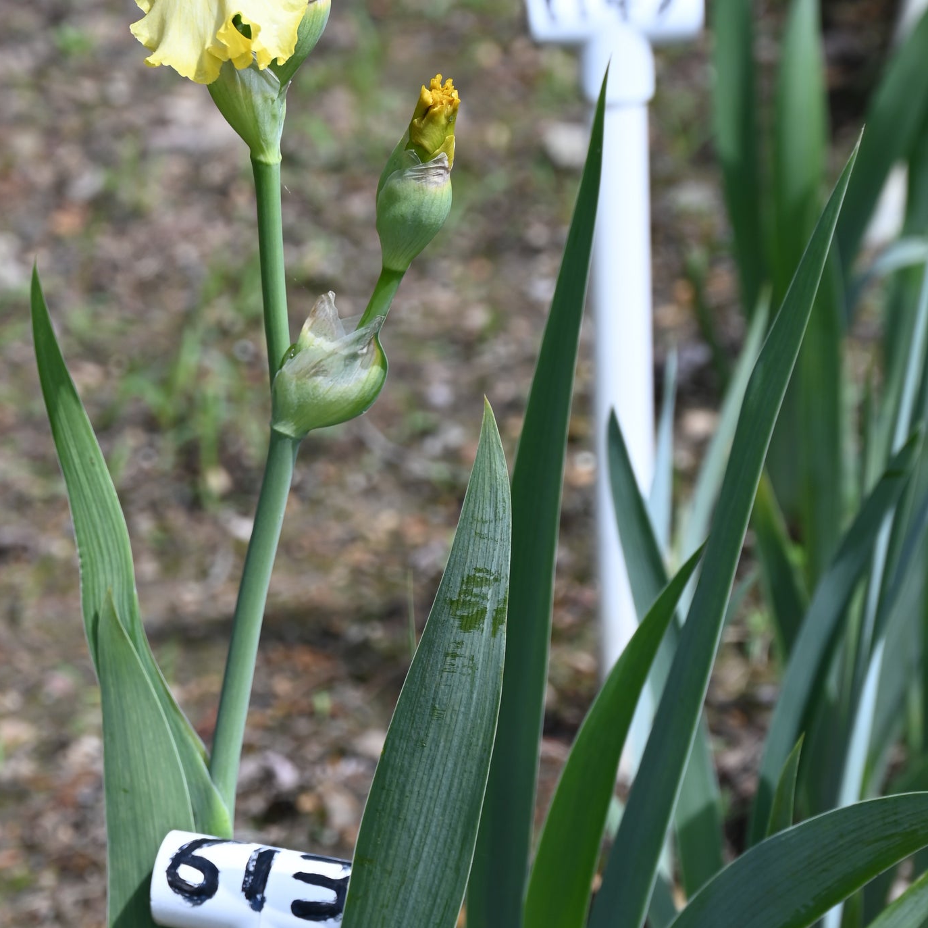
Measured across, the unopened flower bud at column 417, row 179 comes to 20 mm.
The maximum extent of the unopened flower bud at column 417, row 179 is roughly 56 mm.
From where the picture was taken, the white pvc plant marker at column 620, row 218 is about 960 mm away.
